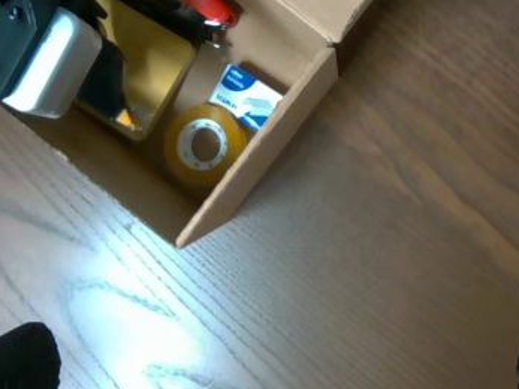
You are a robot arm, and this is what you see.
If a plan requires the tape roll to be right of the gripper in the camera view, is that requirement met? No
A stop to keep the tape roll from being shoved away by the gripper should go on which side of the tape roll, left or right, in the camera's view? Left
